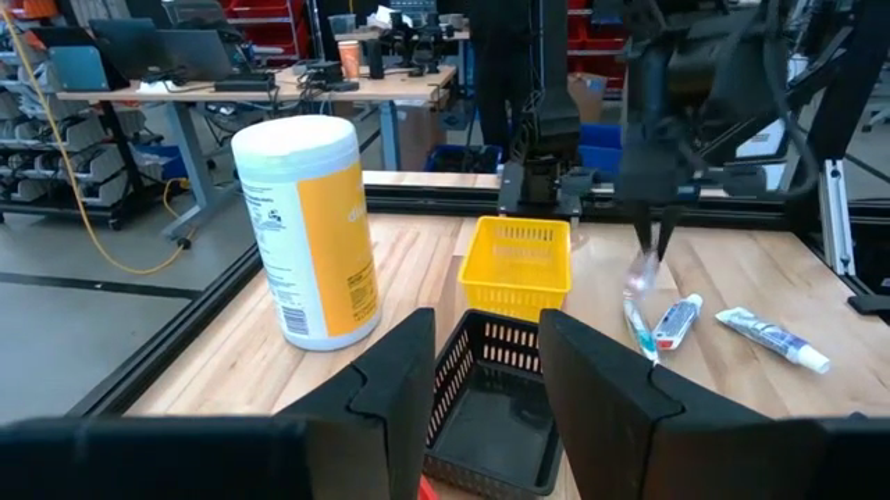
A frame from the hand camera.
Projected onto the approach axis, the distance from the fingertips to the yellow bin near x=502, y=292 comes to 32.2 centimeters.
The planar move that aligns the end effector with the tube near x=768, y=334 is 29.9 centimeters right and 16.5 centimeters down.
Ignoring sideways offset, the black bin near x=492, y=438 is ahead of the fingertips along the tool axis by 19.4 centimeters.
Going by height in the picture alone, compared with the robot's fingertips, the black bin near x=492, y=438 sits lower.
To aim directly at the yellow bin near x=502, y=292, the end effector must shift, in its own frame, down.
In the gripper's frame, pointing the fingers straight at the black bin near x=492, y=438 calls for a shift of 2.5 centimeters right and 20.9 centimeters down.
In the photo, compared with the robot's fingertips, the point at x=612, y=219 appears higher.
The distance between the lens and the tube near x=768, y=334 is 43.2 centimeters.
